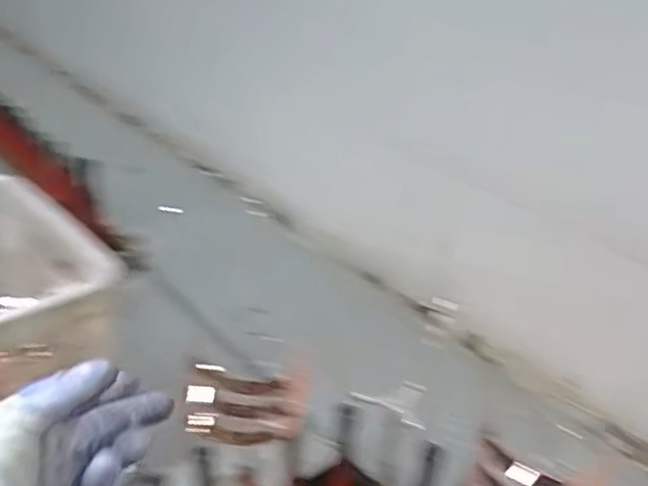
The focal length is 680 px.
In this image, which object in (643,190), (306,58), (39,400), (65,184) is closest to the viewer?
(39,400)

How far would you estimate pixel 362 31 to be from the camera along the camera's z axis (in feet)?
4.560

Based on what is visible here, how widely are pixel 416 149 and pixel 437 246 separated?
20.3 centimetres

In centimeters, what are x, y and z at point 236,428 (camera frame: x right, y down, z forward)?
(-8.7, 18.5, 68.2)

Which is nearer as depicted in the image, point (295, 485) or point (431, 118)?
point (295, 485)

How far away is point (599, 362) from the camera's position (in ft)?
4.152

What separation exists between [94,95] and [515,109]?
123.3cm

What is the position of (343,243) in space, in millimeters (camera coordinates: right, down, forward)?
(43, 1, 1453)

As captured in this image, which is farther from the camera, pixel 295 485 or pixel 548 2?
pixel 548 2

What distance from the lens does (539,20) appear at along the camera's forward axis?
122.8cm

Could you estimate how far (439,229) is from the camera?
137.5 cm

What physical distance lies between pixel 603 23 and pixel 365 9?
464 millimetres

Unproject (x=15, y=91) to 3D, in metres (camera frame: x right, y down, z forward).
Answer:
(-0.753, -0.372, 1.710)

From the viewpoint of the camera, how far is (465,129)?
1.340 metres

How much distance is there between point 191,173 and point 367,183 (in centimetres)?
52.2

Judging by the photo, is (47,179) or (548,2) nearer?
(548,2)

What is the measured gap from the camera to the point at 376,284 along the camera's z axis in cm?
128.1

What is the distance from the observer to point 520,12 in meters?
1.237

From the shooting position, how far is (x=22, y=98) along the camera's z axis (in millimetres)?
1724

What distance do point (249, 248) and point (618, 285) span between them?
721 millimetres

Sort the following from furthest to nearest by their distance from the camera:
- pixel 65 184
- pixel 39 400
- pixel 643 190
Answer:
1. pixel 65 184
2. pixel 643 190
3. pixel 39 400

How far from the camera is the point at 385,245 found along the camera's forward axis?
1.426 metres

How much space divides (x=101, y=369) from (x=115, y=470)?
5.7cm
